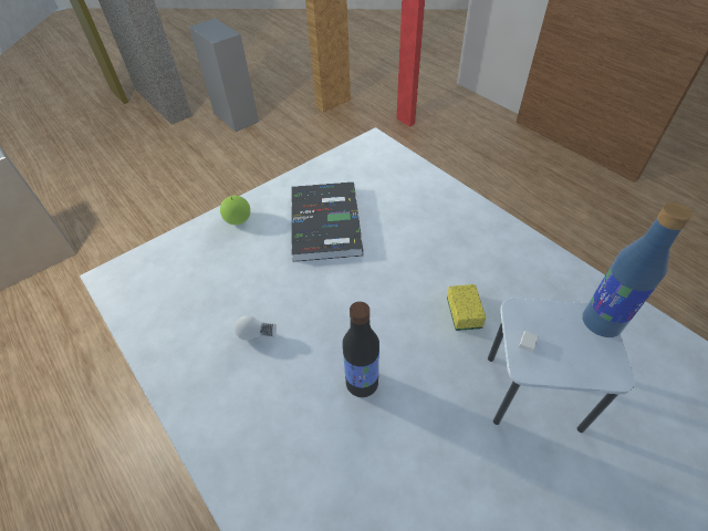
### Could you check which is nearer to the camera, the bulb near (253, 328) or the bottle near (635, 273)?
bottle

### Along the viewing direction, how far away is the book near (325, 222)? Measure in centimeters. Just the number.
108.7

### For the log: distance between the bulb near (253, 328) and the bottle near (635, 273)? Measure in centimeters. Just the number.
63.5

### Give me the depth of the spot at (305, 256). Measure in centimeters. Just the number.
103.5

